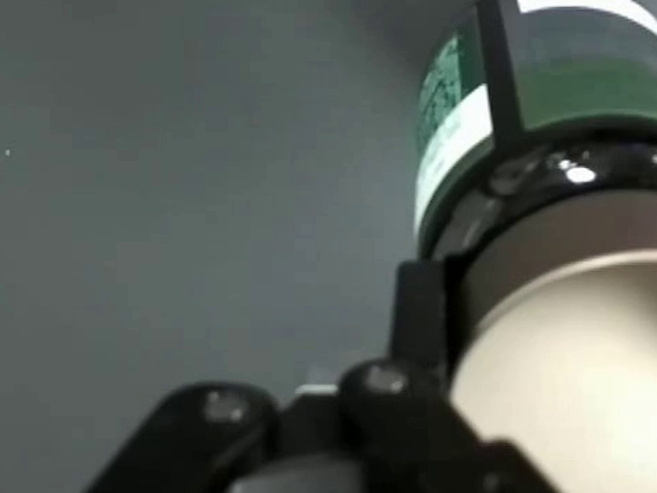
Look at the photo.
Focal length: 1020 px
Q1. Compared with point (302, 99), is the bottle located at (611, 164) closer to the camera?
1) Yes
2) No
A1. 1)

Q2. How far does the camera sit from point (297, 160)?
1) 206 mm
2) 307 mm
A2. 2)

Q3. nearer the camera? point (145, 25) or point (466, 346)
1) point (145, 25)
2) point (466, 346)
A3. 2)

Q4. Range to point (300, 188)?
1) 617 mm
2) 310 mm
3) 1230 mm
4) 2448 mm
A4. 2)

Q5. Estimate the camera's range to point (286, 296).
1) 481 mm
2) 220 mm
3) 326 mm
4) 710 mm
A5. 3)

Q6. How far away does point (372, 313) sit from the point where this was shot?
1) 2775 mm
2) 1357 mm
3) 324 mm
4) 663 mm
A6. 3)

